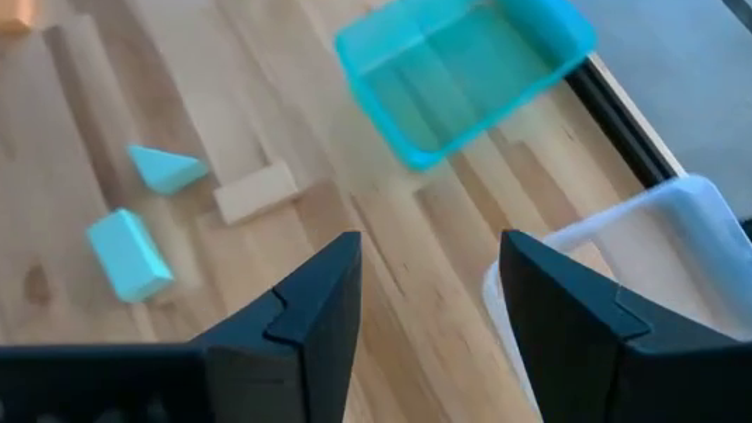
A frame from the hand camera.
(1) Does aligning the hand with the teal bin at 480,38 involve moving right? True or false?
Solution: true
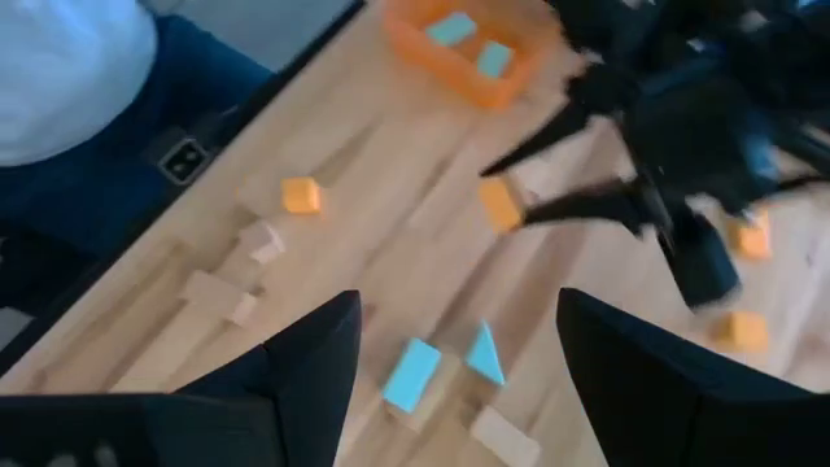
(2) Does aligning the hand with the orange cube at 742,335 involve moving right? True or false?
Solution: true
